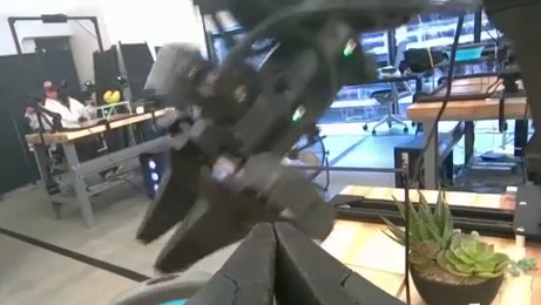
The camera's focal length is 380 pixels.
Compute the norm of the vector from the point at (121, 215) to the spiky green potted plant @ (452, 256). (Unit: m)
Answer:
About 3.260 meters apart.
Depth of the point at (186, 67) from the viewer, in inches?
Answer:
Somewhere near 8.3 inches.
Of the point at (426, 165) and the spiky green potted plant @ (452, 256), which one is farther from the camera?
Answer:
The point at (426, 165), by depth.
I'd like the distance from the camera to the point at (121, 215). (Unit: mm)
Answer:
About 3286 millimeters from the camera.
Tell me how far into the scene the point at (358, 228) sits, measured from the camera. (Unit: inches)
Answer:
Its depth is about 27.9 inches.
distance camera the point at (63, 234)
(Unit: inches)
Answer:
Looks like 118.4 inches.
